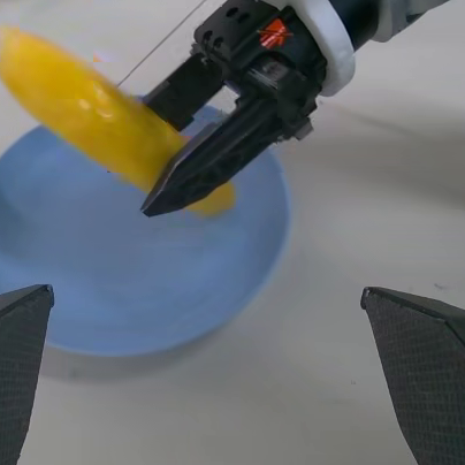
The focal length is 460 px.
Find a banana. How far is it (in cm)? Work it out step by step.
Position in the image: (88, 109)
Opposite edges: (57, 134), (100, 73)
Span in the image = √((100 - 57)² + (134 - 73)²) = 75 px
True span ≈ 3.2 cm
Distance = focal length × true span / span in the image = 460 × 3.2 / 75 = 19.6 cm
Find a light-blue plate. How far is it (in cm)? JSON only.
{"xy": [88, 288], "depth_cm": 25.6}
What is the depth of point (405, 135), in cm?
30.0
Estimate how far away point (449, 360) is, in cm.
7.4
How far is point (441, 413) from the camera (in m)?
0.076
